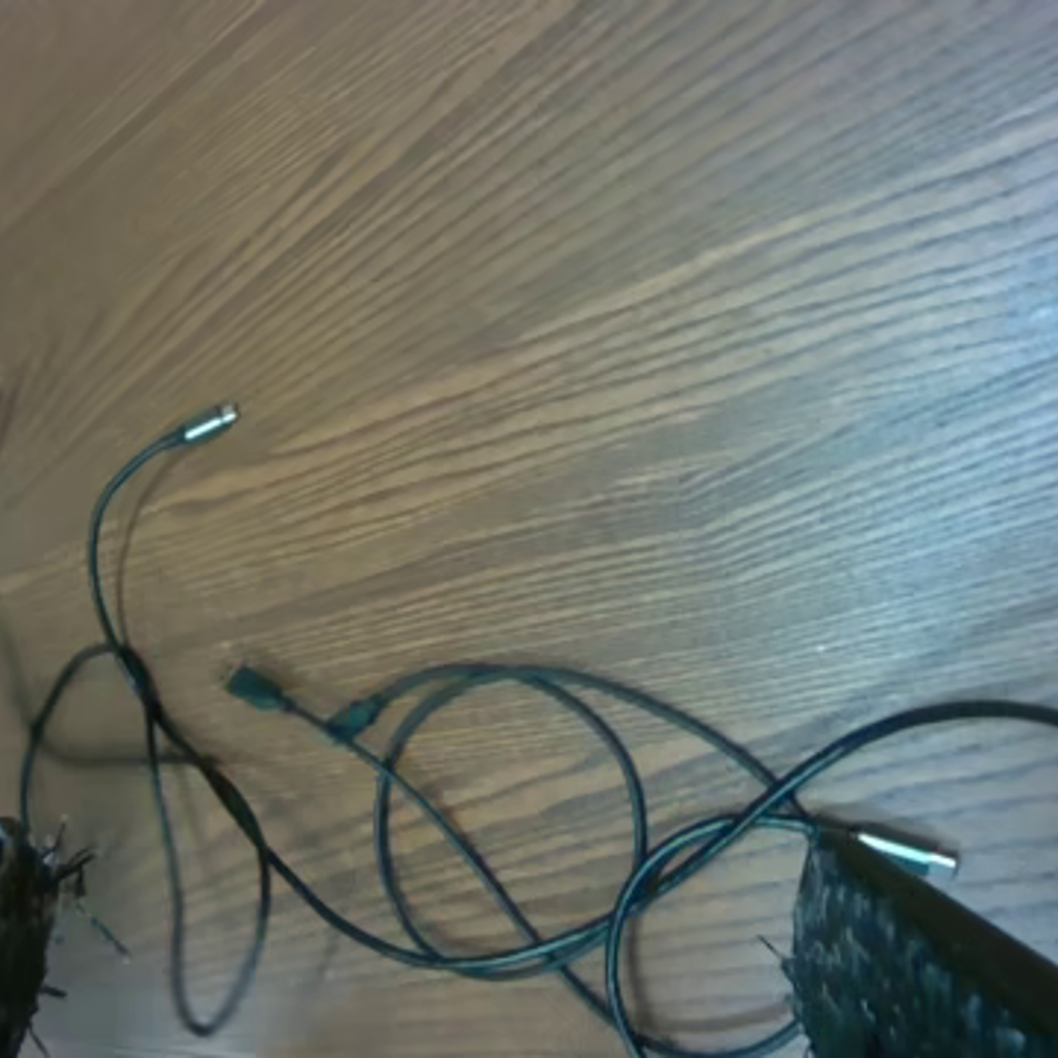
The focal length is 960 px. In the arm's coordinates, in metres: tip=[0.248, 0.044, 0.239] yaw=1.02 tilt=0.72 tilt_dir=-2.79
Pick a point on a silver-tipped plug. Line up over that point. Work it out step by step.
Silver-tipped plug: pixel (224, 412)
Going straight down, the gripper lands at: (887, 632)
Offset right in the image: about -0.308 m
Offset up in the image: about 0.088 m
Image right, in the arm's axes = (cos(yaw), sin(yaw)) = (cos(1.02), sin(1.02)) = (0.523, 0.852)
Image up, in the arm's axes = (-sin(yaw), cos(yaw)) = (-0.852, 0.523)
Move = offset right * image right + offset up * image up = -0.308 * (0.523, 0.852) + 0.088 * (-0.852, 0.523) = (-0.236, -0.216) m
Goal = tip + move = (0.248, 0.044) + (-0.236, -0.216) = (0.012, -0.172) m
Length of the move = sqrt((-0.236)^2 + (-0.216)^2) = 0.320 m
Lined up before moving (within 0.02 m)? 0.320 >= 0.02, so no
